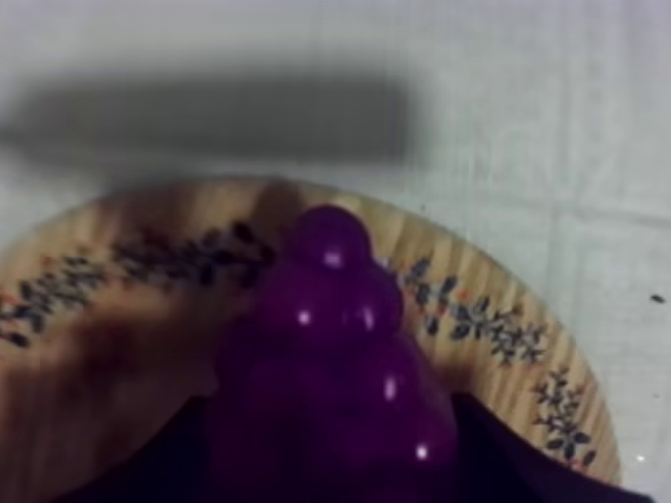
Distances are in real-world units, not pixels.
Measured point to point, the spot at pixel [304, 88] and the spot at pixel [83, 336] are 13.8 cm apart.
How much farther the spot at pixel [573, 74] is than the spot at pixel [15, 24] from the camera: 3.7 cm.
From the viewpoint of this photo, the spot at pixel [83, 336] is 19.4 cm away.
Relative to the camera, the spot at pixel [154, 149] sits at a depth of 19.8 cm.
The range from the camera to the spot at pixel [575, 397] is 21.5 cm.
The segment joining the spot at pixel [575, 397] and the spot at pixel [573, 74] has a length of 15.3 cm.
As the crow flies, the spot at pixel [22, 246] to the spot at pixel [154, 149] is 7.0 cm.
